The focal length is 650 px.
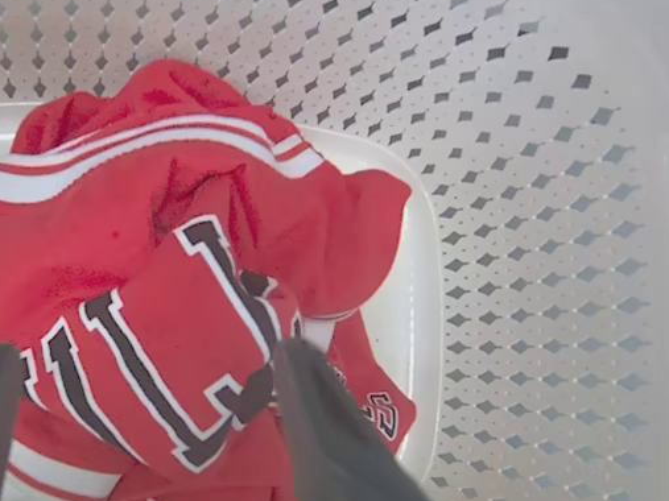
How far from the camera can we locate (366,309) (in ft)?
1.056

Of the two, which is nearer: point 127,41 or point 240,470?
point 240,470

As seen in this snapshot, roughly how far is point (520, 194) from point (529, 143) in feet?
0.077

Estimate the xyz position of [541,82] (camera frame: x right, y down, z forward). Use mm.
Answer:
(70, -58, 259)

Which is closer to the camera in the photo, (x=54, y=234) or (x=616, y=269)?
(x=54, y=234)

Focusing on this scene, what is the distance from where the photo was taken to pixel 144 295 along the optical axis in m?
0.169

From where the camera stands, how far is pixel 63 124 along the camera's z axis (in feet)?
0.834

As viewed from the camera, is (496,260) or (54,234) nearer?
(54,234)

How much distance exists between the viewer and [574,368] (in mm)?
272

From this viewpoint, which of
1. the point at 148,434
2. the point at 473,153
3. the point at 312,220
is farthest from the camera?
the point at 473,153

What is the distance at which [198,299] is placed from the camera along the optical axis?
6.69 inches

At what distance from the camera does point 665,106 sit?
0.791 ft

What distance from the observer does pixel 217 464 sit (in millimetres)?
180

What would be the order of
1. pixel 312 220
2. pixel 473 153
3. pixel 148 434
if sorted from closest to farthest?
pixel 148 434
pixel 312 220
pixel 473 153

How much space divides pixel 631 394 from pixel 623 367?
0.033 ft

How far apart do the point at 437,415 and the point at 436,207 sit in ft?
0.317

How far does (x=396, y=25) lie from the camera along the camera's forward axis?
24.4cm

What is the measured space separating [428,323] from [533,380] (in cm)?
5.8

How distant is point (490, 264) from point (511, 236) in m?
0.016

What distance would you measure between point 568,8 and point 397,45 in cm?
5.4

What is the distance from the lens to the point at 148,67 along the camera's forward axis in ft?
0.831

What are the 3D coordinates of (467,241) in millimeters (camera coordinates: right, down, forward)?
(58, -3, 320)

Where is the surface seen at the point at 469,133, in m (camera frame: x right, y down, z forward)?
(0.052, -0.046, 0.290)
